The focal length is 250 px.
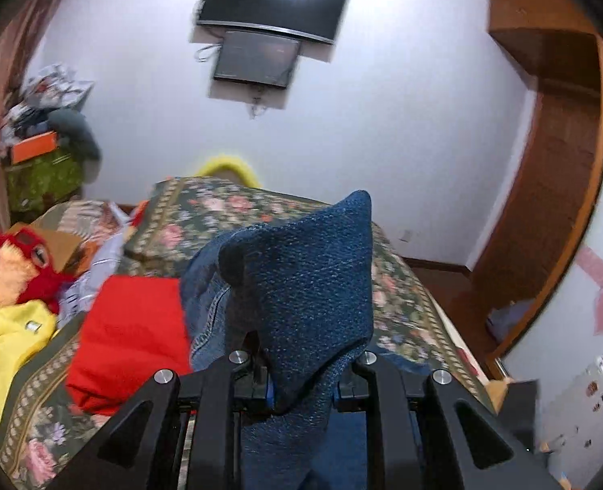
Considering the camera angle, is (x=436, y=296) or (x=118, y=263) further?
(x=436, y=296)

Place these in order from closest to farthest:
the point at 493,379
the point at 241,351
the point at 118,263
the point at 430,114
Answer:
the point at 241,351, the point at 118,263, the point at 493,379, the point at 430,114

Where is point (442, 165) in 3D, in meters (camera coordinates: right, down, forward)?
(0.951, -0.541, 1.422)

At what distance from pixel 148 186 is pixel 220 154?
1.572 feet

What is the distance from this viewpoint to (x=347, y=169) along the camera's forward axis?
1.369 metres

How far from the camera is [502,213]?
5.149 ft

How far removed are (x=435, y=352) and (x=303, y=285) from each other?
1.508 feet

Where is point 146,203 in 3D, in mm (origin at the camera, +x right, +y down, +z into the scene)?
(-338, -91, 460)

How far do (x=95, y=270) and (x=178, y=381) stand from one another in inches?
17.88

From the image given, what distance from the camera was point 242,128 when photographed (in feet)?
3.819

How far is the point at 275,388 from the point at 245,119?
130.5 centimetres

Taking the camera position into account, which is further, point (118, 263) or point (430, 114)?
point (430, 114)

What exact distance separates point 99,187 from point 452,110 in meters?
2.308

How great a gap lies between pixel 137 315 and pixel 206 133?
1134mm

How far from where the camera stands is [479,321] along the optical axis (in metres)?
1.367

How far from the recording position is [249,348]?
84mm

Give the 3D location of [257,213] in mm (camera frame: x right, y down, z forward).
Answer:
(-108, -77, 601)

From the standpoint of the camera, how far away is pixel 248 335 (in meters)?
0.087

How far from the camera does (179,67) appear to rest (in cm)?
91.4

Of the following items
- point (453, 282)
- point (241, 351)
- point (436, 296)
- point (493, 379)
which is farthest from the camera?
point (453, 282)

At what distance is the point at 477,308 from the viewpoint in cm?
149.4

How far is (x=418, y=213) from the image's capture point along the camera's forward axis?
159.6 cm

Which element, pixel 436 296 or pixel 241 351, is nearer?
pixel 241 351
